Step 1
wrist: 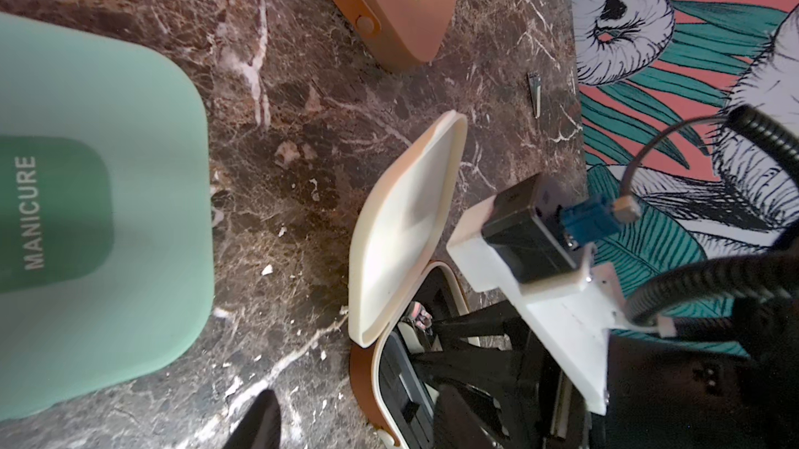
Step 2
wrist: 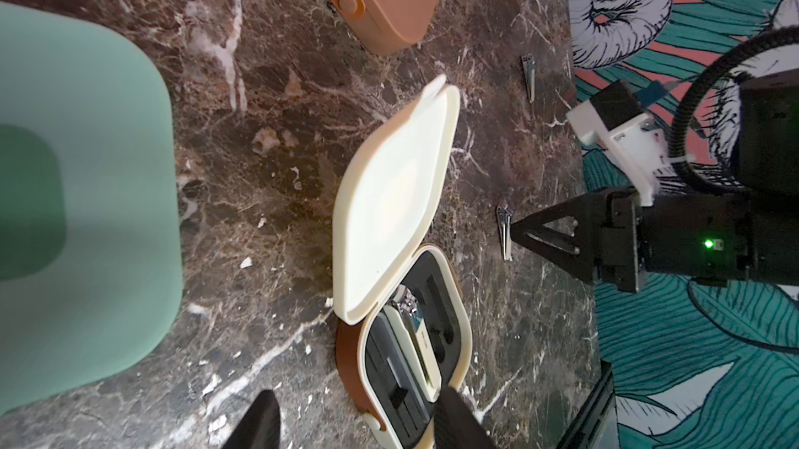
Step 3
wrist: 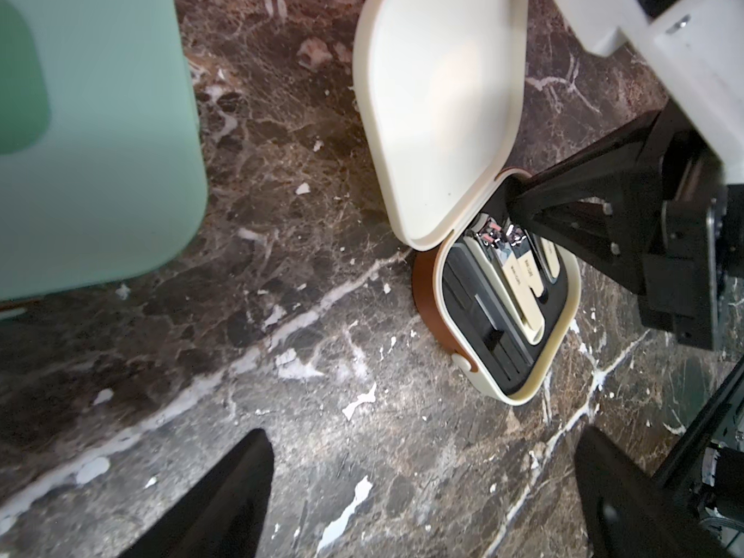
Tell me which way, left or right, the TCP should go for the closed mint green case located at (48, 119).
Left.

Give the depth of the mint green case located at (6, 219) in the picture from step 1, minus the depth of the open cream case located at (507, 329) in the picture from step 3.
-0.107 meters.

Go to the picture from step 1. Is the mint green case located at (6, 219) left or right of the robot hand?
Left.

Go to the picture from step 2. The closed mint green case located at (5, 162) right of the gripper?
No.

